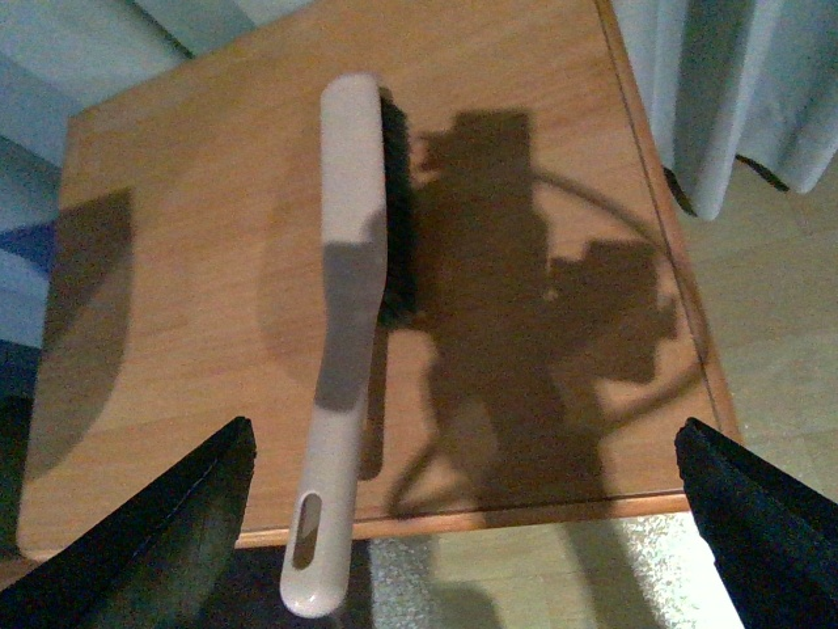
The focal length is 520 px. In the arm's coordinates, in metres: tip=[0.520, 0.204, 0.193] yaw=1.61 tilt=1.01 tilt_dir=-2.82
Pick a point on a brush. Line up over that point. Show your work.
Brush: pixel (351, 300)
Going straight down, the gripper lands at: (583, 510)
Offset right in the image ≈ -0.101 m
Offset up in the image ≈ 0.104 m
Image right, in the arm's axes = (cos(yaw), sin(yaw)) = (cos(1.61), sin(1.61)) = (-0.039, 0.999)
Image up, in the arm's axes = (-sin(yaw), cos(yaw)) = (-0.999, -0.039)
Move = offset right × image right + offset up × image up = -0.101 × (-0.039, 0.999) + 0.104 × (-0.999, -0.039) = (-0.100, -0.105) m
New position = tip + move = (0.520, 0.204) + (-0.100, -0.105) = (0.420, 0.099) m
Distance to move = √((-0.100)² + (-0.105)²) = 0.145 m
Lined up before moving (within 0.02 m)? 0.145 ≥ 0.02, so no
